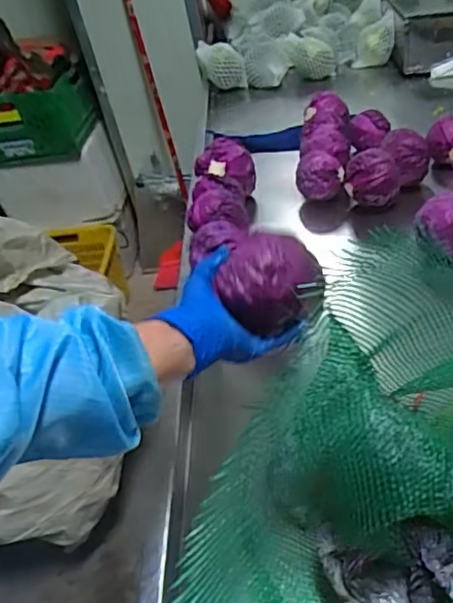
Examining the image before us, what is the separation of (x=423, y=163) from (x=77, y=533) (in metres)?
1.150

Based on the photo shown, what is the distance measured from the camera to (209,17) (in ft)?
7.681

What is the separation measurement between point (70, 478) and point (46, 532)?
0.148 m

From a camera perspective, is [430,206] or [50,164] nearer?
[430,206]

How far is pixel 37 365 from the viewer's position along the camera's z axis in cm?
43.3

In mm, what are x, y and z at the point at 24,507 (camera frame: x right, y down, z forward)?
(-434, 474, 1294)

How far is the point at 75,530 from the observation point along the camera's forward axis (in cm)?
134.9

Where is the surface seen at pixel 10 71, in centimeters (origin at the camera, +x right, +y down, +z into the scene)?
(-65.8, -71.7, 213.4)

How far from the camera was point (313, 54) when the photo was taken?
1843 mm

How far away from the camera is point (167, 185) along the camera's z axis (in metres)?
2.374

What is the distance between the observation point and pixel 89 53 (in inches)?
92.28

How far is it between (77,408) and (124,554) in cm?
119.5

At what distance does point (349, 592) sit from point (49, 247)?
1.368 m

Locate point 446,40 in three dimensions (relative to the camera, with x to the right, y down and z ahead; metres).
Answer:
(0.731, -0.835, 1.816)

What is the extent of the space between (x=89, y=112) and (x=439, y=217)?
1737mm

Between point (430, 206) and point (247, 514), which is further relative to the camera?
point (430, 206)

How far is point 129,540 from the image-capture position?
4.867ft

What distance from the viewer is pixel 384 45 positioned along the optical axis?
1846mm

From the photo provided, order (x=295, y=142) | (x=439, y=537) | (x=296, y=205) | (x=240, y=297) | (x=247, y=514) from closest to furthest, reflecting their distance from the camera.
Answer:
1. (x=439, y=537)
2. (x=247, y=514)
3. (x=240, y=297)
4. (x=296, y=205)
5. (x=295, y=142)

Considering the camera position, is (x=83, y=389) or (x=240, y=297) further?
(x=240, y=297)

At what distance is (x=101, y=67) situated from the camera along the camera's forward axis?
7.691 feet

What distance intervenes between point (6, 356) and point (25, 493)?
982 millimetres

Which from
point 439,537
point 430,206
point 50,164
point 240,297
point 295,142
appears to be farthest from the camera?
point 50,164
